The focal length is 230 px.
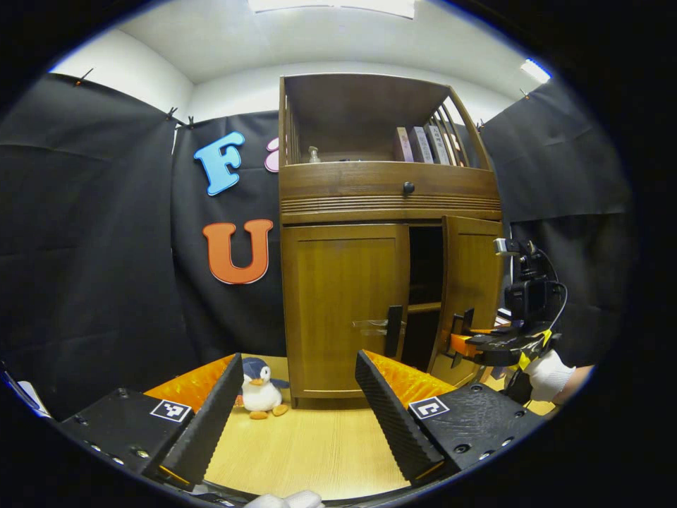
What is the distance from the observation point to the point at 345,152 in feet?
2.609

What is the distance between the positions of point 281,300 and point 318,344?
47.9 cm

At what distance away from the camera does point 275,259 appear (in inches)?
35.11

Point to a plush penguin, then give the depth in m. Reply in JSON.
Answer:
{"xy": [260, 389], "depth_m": 0.450}

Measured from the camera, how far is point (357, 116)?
0.715 metres

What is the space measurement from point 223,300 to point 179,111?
117.3 centimetres

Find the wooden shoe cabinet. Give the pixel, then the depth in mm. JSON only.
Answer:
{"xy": [382, 200], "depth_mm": 455}

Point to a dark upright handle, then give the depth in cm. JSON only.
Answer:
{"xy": [395, 329], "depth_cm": 44.3}

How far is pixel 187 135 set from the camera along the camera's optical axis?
794mm

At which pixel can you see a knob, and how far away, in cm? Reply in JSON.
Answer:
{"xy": [408, 187], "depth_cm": 44.6}

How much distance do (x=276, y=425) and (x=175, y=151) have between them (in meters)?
1.306

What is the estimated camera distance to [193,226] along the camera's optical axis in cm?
82.0

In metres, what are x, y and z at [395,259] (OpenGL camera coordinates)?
(0.121, -0.012, -0.461)

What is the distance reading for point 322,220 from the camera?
17.59 inches

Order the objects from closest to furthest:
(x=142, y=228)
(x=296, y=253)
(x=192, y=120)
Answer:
(x=296, y=253) < (x=142, y=228) < (x=192, y=120)

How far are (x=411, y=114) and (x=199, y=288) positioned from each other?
1202mm

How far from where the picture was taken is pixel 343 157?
797mm

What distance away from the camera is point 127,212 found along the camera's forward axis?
51.2 centimetres

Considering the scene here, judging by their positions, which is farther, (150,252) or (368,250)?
(150,252)

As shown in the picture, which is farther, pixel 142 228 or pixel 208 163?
pixel 208 163

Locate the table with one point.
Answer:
(305, 444)

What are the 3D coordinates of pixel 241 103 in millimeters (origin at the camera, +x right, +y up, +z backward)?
(-468, 924, -863)
